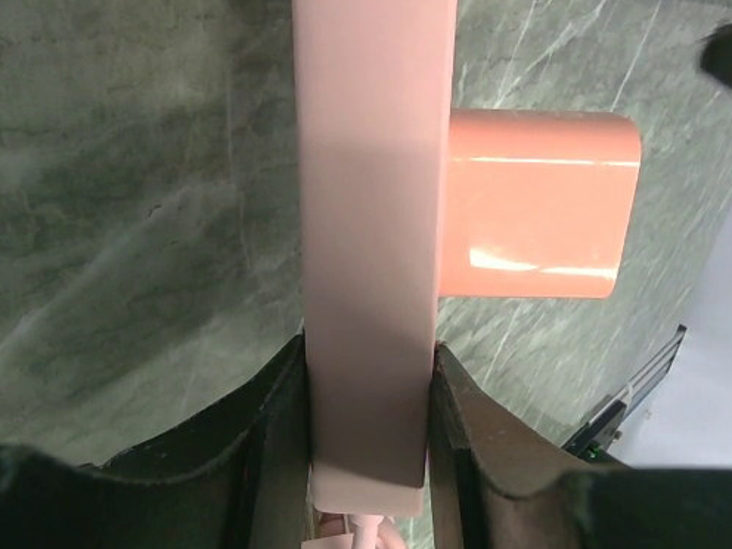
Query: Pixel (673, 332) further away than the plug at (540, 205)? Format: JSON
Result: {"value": true}
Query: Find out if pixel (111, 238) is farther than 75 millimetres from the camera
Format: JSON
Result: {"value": true}
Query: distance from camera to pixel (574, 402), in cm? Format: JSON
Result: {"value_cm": 48.2}
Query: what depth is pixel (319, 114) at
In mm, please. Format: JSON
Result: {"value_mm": 99}
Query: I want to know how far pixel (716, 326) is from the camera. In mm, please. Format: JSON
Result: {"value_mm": 689}
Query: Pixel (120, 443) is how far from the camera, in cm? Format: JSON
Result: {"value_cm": 15.7}
